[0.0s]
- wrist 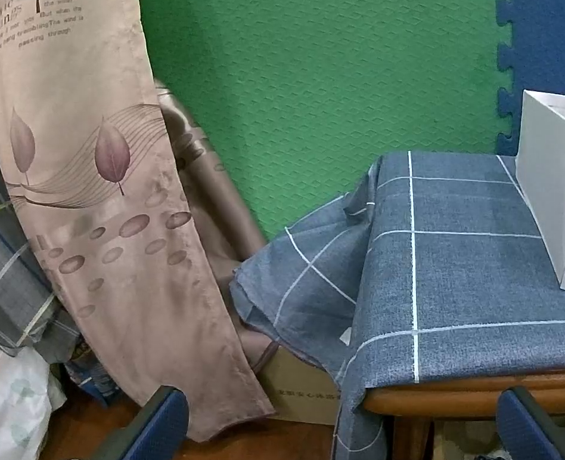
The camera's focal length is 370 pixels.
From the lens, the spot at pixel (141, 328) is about 53.9 cm away.
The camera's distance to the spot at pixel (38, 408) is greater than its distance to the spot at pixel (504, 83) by 19.6 cm.
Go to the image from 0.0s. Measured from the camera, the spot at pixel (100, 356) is 51.9 cm away.
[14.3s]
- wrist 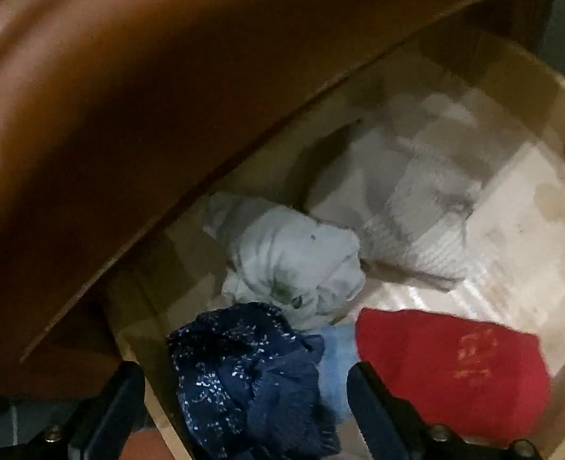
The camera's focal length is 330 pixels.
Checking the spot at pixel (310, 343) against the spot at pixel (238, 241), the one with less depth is the spot at pixel (310, 343).
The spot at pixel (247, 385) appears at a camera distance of 13.7 cm.
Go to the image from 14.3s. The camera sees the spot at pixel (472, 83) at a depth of 24.0 cm.
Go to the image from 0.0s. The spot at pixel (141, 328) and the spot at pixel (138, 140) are 28.7 cm apart.
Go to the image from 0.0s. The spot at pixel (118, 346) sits 52.7 cm from the camera.
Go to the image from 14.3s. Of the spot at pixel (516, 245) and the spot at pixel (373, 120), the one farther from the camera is the spot at pixel (373, 120).
